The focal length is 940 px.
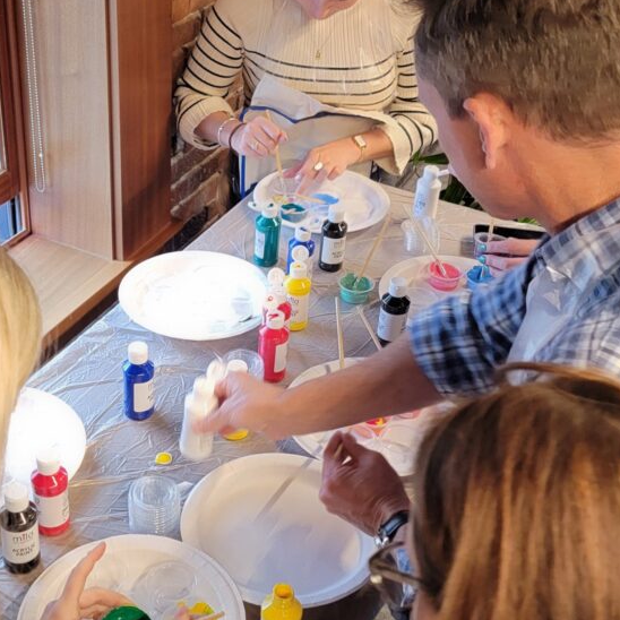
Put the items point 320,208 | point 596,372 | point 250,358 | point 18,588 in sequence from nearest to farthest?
1. point 596,372
2. point 18,588
3. point 250,358
4. point 320,208

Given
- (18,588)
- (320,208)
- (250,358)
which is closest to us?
(18,588)

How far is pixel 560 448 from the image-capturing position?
0.71 metres

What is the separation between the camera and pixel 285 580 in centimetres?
138

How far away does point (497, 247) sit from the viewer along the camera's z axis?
6.59 ft

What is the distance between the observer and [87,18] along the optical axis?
212 centimetres

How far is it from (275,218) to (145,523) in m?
0.80

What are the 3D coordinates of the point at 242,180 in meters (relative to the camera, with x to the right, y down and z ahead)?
(-0.19, -0.36, 2.59)

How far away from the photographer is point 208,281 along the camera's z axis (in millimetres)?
1932

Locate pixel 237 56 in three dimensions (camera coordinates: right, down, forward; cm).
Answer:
(-20, -68, 250)

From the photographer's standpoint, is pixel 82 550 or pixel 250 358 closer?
pixel 82 550

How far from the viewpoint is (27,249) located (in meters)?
2.50

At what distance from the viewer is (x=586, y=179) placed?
115 centimetres

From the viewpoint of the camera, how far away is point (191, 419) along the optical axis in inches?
59.7

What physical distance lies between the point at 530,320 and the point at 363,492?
33cm

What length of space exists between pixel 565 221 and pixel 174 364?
805 mm

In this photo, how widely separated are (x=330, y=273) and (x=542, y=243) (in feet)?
2.83

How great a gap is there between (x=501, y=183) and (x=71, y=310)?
1430 mm

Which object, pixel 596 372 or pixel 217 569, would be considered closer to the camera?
pixel 596 372

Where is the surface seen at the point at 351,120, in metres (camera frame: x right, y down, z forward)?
(0.11, -0.52, 2.57)

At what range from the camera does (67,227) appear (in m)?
2.49

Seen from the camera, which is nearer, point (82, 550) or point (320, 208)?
point (82, 550)

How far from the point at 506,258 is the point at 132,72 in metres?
0.99
